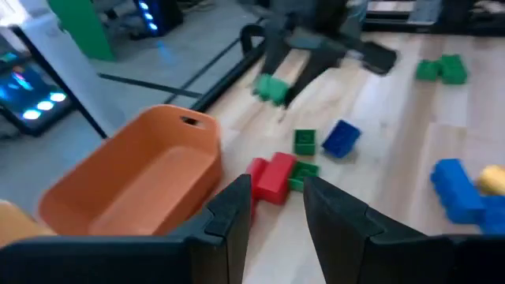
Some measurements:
### Suppose the blue block seen at (344, 135) leans over sideways onto the small yellow block seen at (491, 178). Which side of the blue block seen at (344, 135) should be propped, left or right, camera's view?
A: left
B: right
B

### With only leftward moves allowed in the camera's view, which of the small yellow block seen at (491, 178) or the blue block seen at (344, 135) should be moved to close the gap between them?
A: the small yellow block
B: the blue block
A

### If you rotated this photo by 180 degrees, would the small yellow block seen at (491, 178) be the lower of the two, compared with the blue block seen at (344, 135)?
A: no
B: yes
A

